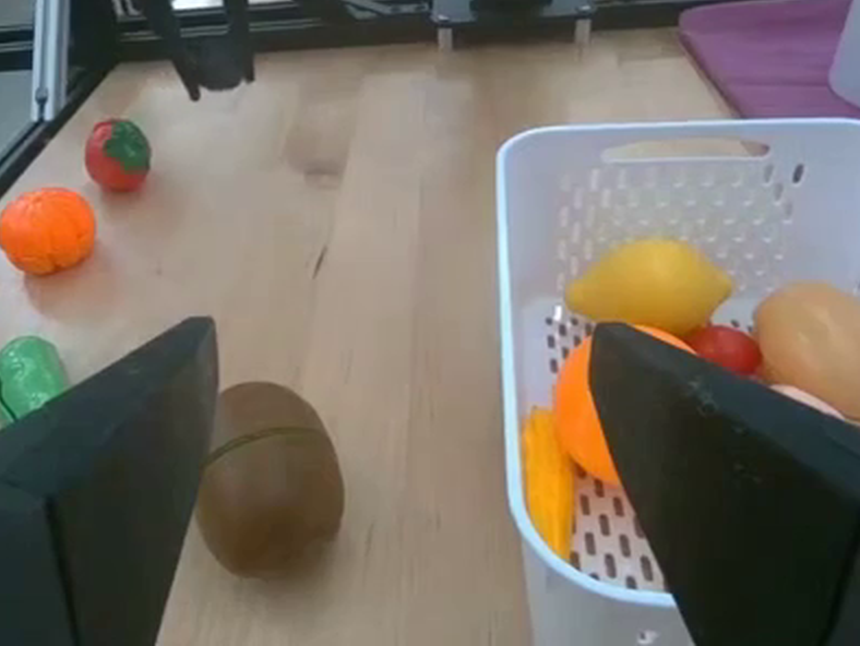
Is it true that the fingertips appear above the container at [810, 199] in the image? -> no
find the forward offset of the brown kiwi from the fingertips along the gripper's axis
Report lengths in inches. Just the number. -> 4
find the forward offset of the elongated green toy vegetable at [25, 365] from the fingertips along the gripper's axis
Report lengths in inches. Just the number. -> 7
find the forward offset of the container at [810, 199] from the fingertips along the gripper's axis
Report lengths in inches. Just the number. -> 7
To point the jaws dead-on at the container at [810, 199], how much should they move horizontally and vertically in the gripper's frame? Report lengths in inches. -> 7 right, then 1 down
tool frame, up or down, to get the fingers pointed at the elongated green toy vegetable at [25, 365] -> down
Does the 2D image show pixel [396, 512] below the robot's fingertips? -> yes
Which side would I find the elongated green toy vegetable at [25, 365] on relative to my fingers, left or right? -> left
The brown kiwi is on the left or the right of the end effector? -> left
